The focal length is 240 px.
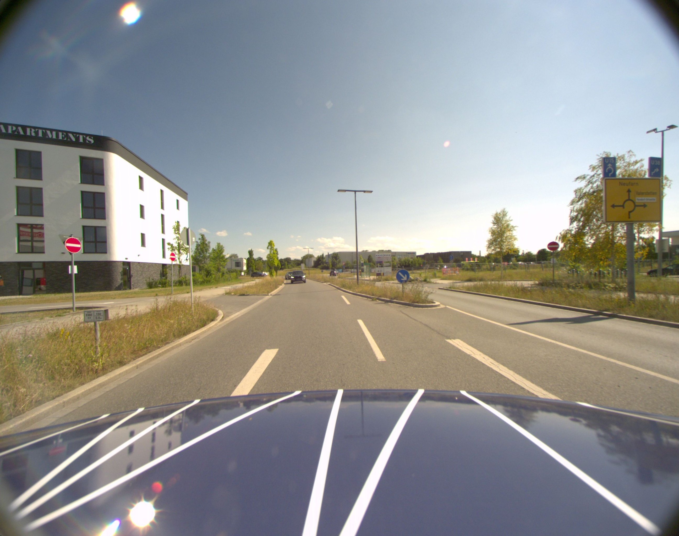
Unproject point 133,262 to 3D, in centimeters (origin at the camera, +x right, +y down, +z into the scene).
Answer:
(-2155, -84, 2474)

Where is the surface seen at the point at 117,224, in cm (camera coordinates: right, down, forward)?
(-2137, -443, 2284)

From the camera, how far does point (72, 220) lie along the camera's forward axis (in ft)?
70.3

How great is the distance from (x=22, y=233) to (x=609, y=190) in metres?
38.1

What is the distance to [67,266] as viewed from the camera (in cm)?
2132

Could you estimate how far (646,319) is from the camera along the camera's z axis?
21.0ft

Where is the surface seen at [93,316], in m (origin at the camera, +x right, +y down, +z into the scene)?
(-9.25, 1.69, 8.92)

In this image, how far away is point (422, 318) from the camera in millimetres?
7340

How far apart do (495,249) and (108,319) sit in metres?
26.8

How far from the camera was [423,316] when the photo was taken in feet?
24.7

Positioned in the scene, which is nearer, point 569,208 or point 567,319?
point 567,319

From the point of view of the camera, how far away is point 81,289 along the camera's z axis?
852 inches

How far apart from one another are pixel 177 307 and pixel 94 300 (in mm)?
10852

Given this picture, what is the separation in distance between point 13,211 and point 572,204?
139 ft

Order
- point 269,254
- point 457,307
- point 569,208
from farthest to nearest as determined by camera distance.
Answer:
1. point 269,254
2. point 569,208
3. point 457,307

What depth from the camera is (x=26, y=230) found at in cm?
2064

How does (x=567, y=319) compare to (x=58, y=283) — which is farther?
(x=58, y=283)

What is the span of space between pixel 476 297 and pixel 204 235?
106ft

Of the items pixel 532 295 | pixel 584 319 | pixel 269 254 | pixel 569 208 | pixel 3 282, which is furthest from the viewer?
pixel 269 254

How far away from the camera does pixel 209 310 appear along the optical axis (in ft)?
27.7

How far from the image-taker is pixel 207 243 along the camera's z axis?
3217 centimetres

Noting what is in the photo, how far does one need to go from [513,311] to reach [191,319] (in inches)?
417

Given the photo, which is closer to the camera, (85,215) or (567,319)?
(567,319)
